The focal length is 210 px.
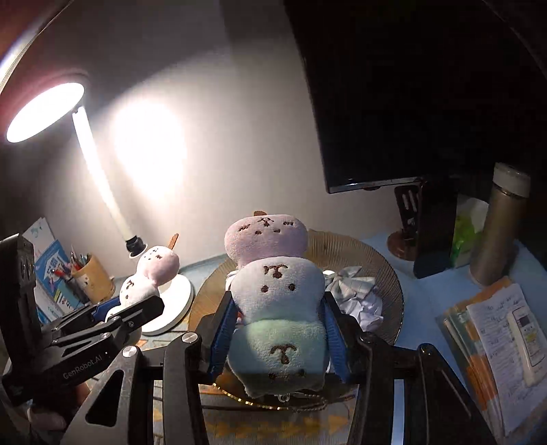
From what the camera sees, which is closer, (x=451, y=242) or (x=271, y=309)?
(x=271, y=309)

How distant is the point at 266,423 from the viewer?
0.583ft

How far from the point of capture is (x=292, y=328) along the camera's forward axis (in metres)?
0.09

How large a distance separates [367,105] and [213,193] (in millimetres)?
289

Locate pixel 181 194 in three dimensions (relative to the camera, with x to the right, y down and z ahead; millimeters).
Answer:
(-179, -91, 362)

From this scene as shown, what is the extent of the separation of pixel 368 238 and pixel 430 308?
0.681 feet

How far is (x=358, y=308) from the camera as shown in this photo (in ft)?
0.70

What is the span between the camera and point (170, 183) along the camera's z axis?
34.8 cm

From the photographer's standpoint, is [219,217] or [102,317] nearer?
[102,317]

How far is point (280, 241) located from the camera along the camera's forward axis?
0.13 metres

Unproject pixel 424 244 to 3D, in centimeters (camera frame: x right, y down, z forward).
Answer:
(23.1, 0.2, 27.0)

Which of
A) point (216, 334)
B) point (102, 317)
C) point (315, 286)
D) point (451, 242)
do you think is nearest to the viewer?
point (216, 334)

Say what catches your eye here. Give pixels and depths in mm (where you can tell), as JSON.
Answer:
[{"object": "pen holder", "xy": [92, 278]}, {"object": "remote", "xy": [522, 339]}, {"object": "metal flask", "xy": [499, 226]}, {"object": "dark monitor", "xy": [410, 102], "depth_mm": 170}]

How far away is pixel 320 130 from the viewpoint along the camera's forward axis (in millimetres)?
212

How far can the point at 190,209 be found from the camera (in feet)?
1.24

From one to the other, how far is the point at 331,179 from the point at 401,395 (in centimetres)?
27.8

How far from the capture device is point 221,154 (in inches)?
12.80

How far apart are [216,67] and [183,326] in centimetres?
44.3
